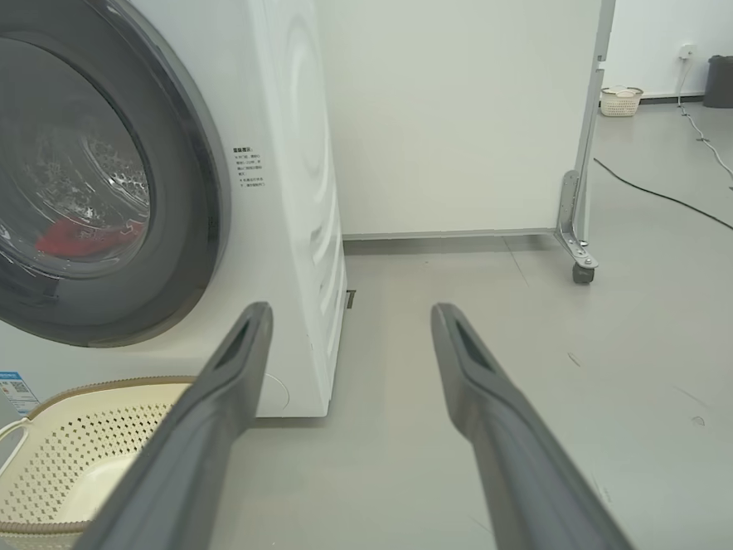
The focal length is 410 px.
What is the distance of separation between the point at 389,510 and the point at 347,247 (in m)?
0.873

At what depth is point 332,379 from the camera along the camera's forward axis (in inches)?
28.54

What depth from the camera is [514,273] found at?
1.091 m

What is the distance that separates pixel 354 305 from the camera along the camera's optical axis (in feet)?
3.292

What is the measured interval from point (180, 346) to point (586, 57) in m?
0.984

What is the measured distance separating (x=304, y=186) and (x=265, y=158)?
13.1 cm

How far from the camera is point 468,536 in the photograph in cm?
50.3

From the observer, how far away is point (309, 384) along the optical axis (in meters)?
0.616

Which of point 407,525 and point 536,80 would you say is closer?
point 407,525

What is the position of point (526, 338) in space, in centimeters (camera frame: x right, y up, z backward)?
(32.8, -13.2, -85.4)

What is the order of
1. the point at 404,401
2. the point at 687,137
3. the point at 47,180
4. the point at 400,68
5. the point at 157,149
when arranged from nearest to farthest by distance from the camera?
the point at 157,149
the point at 47,180
the point at 404,401
the point at 400,68
the point at 687,137

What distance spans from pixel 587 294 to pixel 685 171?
3.600 feet

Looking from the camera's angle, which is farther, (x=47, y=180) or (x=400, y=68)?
(x=400, y=68)

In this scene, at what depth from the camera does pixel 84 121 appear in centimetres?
48.7

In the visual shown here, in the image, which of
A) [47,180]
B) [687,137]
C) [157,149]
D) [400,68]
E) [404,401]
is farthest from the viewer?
[687,137]

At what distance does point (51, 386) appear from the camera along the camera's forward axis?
636 millimetres

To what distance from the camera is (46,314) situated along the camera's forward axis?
0.515 m

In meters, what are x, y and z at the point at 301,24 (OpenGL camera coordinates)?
(-0.098, 0.368, -0.616)

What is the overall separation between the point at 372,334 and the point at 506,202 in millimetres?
504

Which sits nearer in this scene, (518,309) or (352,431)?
(352,431)

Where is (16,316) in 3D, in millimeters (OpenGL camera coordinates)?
(-488, -56, -516)

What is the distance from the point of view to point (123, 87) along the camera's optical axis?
1.300 feet

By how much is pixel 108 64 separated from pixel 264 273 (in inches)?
10.64
